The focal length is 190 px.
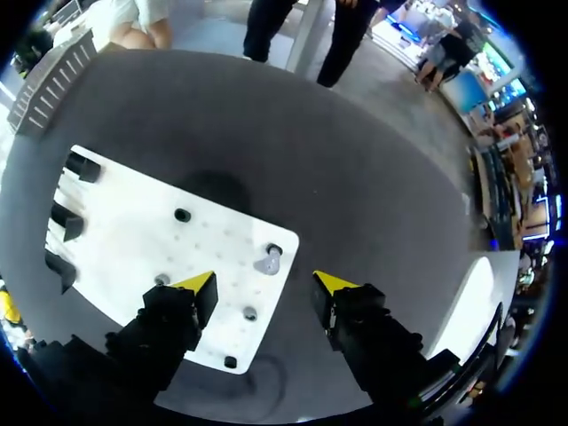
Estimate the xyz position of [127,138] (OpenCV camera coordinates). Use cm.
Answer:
(-15.4, -7.4, 14.4)

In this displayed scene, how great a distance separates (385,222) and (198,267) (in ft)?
0.612

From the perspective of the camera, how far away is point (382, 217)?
17.4cm

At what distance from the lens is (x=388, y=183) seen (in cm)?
18.1

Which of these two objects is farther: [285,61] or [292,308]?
[285,61]

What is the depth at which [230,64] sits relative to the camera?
0.566 ft

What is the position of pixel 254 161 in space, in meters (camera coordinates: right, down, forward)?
(-0.017, -0.040, 0.161)

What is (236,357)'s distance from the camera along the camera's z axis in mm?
130

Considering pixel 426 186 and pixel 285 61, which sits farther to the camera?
pixel 285 61

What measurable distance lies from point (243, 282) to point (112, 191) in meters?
0.153

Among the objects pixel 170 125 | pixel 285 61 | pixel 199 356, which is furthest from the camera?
pixel 285 61

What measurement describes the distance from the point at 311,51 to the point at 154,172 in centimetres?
154.8

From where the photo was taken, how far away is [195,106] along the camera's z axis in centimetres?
15.9

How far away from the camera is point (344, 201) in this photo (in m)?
0.170

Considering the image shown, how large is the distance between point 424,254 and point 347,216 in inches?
5.37

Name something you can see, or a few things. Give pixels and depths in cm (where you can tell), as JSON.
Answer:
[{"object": "pale earbud", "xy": [267, 261]}, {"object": "white board", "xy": [124, 213], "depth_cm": 13.2}]

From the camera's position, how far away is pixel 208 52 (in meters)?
0.171

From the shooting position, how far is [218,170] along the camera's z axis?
155 mm
